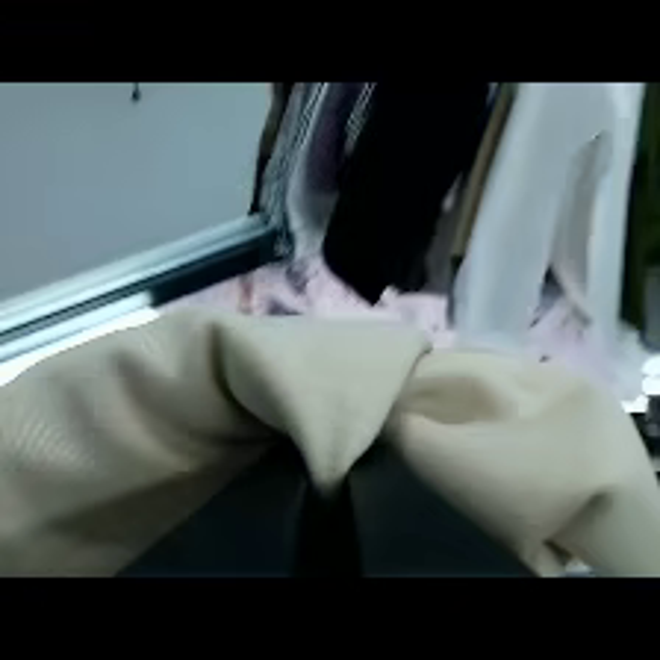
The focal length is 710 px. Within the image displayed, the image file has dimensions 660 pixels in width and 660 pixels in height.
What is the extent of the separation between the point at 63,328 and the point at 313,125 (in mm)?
534

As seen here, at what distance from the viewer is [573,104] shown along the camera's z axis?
90.7 centimetres

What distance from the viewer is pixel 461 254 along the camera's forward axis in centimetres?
108.1

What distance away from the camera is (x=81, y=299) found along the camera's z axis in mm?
1141

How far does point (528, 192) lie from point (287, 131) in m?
0.495

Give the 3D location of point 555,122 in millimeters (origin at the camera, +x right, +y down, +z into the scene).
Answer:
(321, -285, 922)

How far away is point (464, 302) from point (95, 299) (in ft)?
1.936

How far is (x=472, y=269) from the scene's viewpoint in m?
1.054

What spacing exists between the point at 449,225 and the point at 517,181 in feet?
0.523

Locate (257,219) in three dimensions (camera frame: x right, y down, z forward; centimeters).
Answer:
(-9.8, -23.1, 135.0)

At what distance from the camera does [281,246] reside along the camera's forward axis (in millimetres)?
1334

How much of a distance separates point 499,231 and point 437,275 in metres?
0.170

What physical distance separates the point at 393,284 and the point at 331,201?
0.724ft

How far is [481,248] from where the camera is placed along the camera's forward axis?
40.65 inches

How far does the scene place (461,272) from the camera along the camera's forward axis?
106.7cm

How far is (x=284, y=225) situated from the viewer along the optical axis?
4.339ft

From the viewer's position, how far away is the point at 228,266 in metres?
1.293

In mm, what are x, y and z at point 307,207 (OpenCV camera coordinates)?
(-2, -245, 1300)
